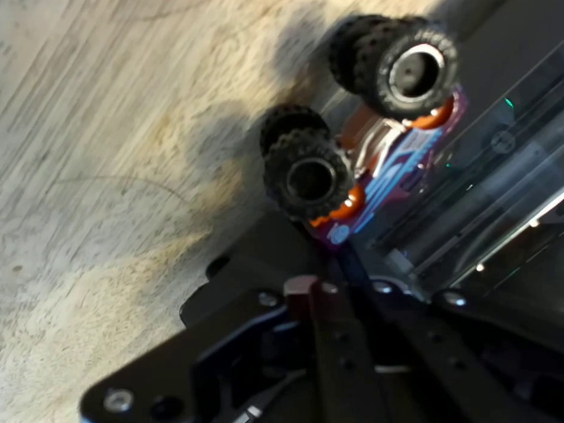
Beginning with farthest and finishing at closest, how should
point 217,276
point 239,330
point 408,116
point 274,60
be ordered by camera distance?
point 217,276, point 274,60, point 408,116, point 239,330

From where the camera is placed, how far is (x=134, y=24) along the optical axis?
0.366ft

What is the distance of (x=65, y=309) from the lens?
189 mm

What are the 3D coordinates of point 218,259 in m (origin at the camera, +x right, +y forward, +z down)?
(-0.035, 0.238, 0.026)

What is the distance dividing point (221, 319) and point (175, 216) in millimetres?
87

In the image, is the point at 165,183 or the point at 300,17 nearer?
the point at 300,17

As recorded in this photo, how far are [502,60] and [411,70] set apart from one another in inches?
2.57

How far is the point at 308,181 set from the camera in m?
0.14

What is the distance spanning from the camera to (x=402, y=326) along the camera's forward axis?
0.335 feet

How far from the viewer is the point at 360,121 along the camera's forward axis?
0.461ft

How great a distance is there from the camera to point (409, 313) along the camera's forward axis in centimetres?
10.8

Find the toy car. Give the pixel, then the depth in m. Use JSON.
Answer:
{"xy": [388, 166], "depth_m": 0.142}

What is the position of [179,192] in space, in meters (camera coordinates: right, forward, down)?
(-0.042, 0.177, -0.008)

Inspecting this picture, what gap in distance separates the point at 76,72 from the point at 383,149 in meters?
0.09

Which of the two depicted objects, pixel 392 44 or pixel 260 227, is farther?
pixel 260 227

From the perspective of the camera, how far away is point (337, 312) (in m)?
0.11

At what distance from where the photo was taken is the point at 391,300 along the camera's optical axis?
121 millimetres

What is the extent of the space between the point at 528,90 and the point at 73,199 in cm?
16.7
